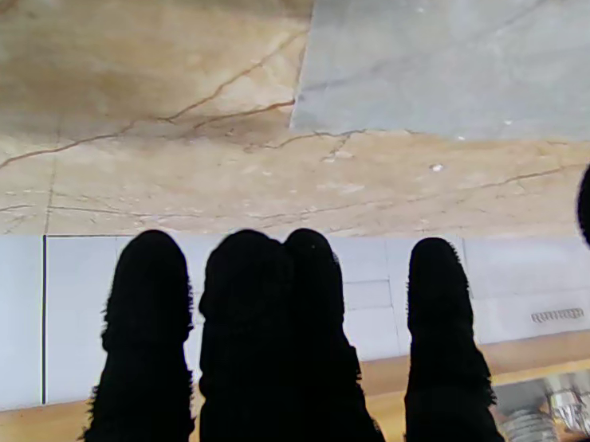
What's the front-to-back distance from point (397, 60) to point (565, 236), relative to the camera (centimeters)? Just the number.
35.7
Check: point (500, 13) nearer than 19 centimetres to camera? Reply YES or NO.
YES
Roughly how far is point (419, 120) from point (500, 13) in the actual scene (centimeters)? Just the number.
7.0
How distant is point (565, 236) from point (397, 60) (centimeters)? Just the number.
47.4
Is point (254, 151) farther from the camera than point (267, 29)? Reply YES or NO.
YES
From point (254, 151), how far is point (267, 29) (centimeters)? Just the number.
9.0
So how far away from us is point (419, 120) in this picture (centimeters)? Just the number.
20.6
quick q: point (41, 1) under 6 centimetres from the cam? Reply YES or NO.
NO
